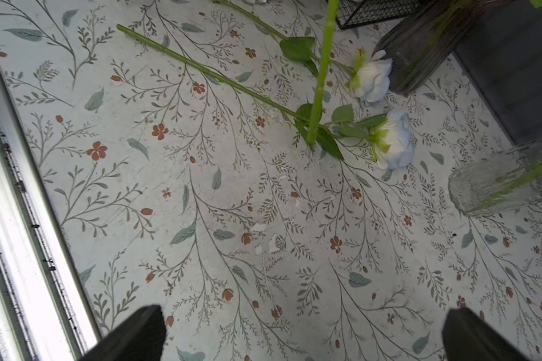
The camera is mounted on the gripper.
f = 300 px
Before approaching the green flower stem near (144, 40), how far must I move horizontally and vertically to be lined up? Left 203 mm, up 39 mm
What is the depth value of the green flower stem near (144, 40)? Roughly 366 mm
